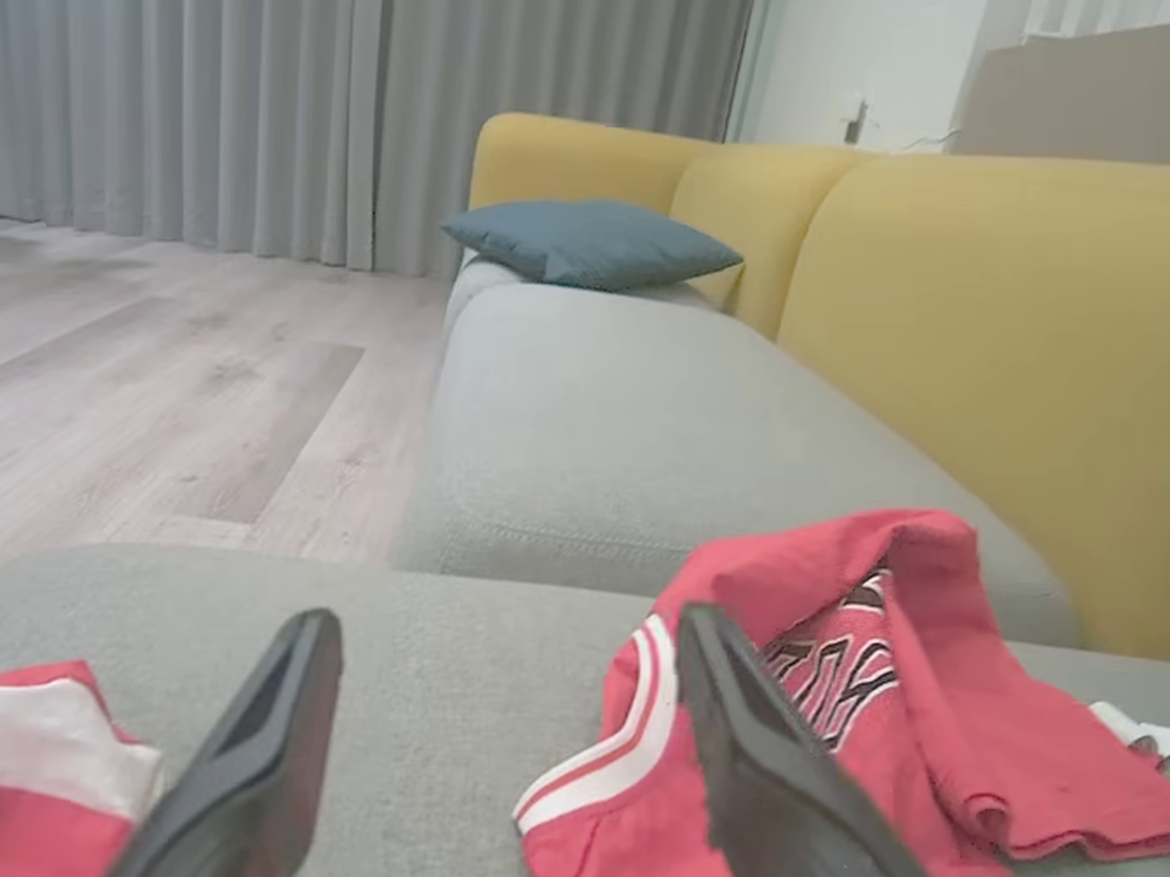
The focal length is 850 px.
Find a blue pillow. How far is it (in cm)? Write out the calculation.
Position in the image: (590, 241)
Edge pixels: (443, 226), (741, 261)
Apparent size = sqrt((741 - 443)^2 + (261 - 226)^2) = 300 px
True size: about 64.9 cm
Depth = focal length * true size / apparent size = 850 * 64.9 / 300 = 183.9 cm
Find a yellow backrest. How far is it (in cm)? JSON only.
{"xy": [1132, 332], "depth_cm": 73.3}
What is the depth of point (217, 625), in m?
0.409
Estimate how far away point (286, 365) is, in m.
2.161
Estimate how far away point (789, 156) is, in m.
1.810
